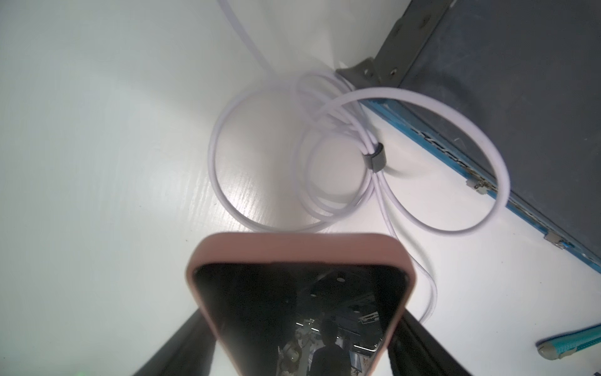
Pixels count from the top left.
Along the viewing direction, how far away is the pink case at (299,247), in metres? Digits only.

0.062

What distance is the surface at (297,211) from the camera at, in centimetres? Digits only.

17.3

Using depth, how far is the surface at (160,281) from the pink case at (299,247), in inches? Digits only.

7.2

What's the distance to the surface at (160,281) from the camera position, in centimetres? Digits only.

18.4

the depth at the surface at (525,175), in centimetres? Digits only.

13.3

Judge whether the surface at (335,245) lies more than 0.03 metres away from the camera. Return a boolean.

true

